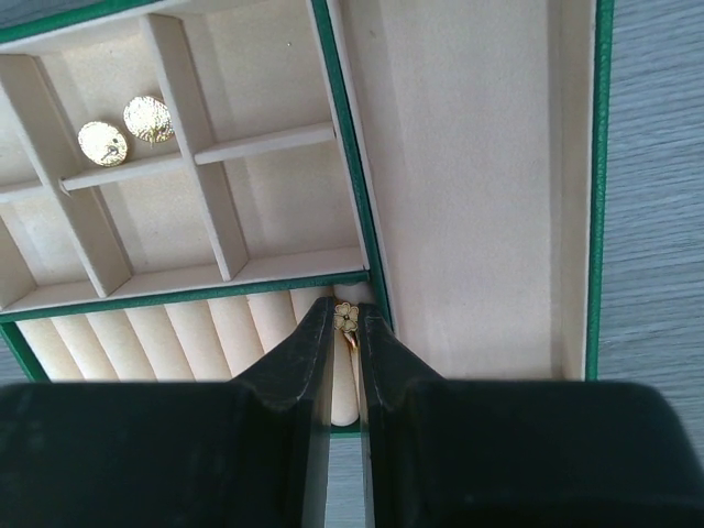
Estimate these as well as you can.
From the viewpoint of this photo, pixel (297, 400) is sixty-nine millimetres away.
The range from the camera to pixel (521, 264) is one hundred forty-nine millimetres.
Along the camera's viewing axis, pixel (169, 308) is one hundred fifty-three millimetres out.
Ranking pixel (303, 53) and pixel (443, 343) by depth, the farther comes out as pixel (443, 343).
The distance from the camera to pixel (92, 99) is one hundred forty-three millimetres.
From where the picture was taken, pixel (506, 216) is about one hundred forty-three millimetres away.
